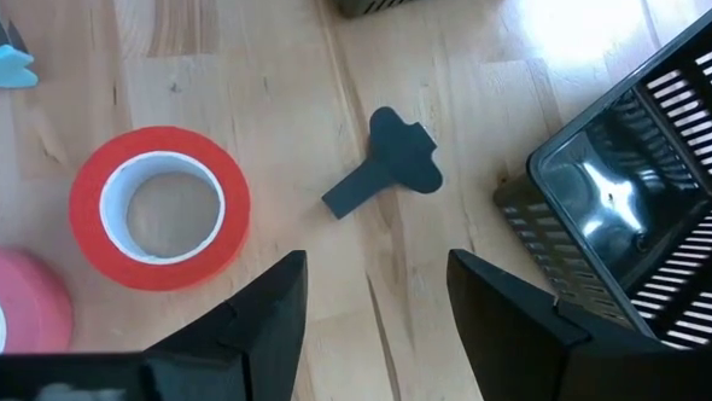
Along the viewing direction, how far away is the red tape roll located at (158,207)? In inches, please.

Maybe 6.4 inches.

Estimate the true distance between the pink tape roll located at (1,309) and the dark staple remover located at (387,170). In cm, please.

13.9 centimetres

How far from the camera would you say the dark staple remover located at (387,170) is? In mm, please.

The camera is 155 millimetres from the dark staple remover located at (387,170).

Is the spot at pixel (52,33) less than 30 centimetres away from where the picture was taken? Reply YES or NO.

YES

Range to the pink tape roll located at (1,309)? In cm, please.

Looks like 12.3 centimetres.

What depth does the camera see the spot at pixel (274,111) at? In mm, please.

Around 183 millimetres.

